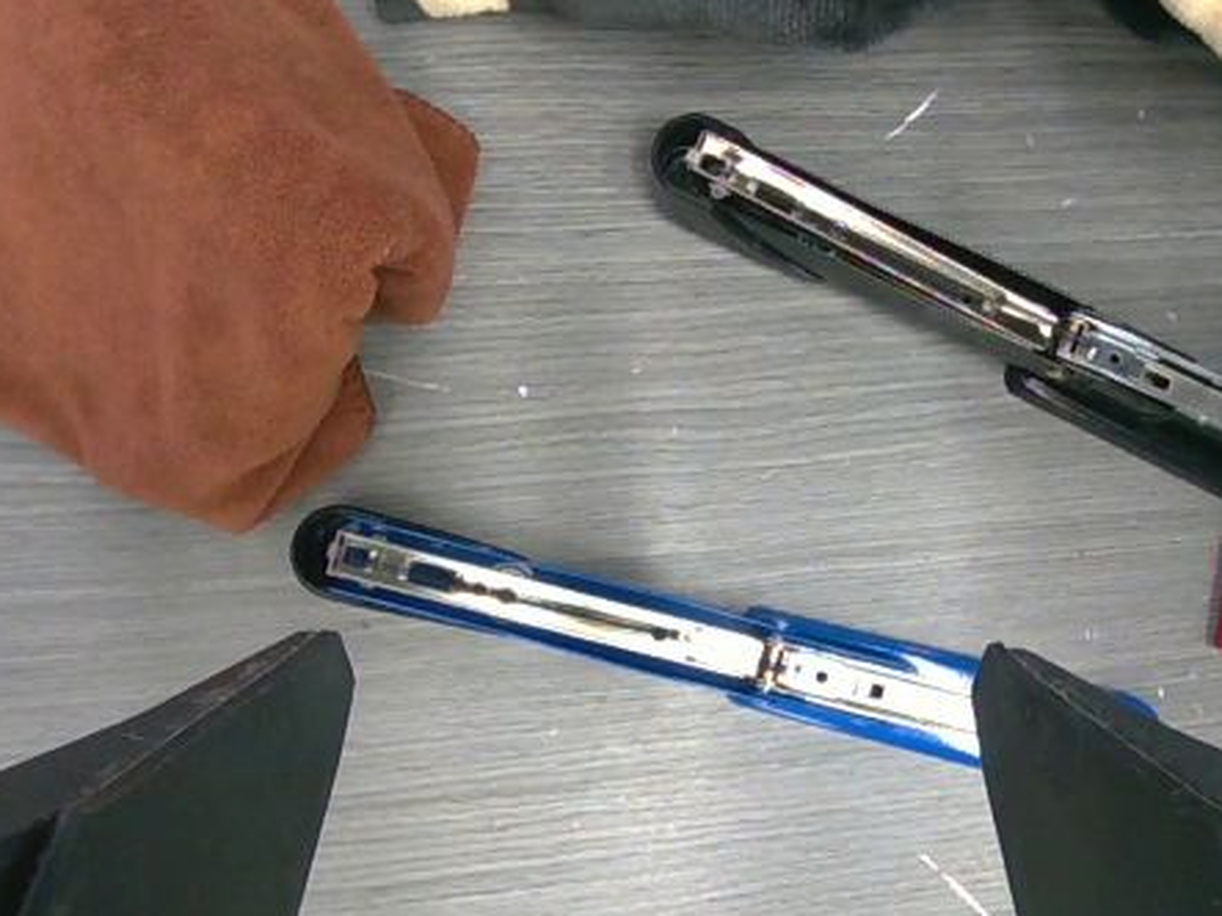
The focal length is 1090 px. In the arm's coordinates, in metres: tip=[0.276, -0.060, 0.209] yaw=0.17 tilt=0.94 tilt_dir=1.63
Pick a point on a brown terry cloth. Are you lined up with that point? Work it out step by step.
Brown terry cloth: at (136, 183)
Going straight down, the gripper lands at: (575, 616)
Gap right in the picture ≈ -0.107 m
Gap up in the picture ≈ 0.103 m
Picture right, in the arm's axes = (cos(yaw), sin(yaw)) = (cos(0.17), sin(0.17)) = (0.986, 0.169)
Picture up, in the arm's axes = (-sin(yaw), cos(yaw)) = (-0.169, 0.986)
Move = gap right * picture right + gap up * picture up = -0.107 * (0.986, 0.169) + 0.103 * (-0.169, 0.986) = (-0.123, 0.083) m
New position = tip + move = (0.276, -0.060) + (-0.123, 0.083) = (0.153, 0.023) m
Length of the move = sqrt((-0.123)^2 + 0.083^2) = 0.148 m
Lined up (within 0.02 m)? 0.148 >= 0.02, so no
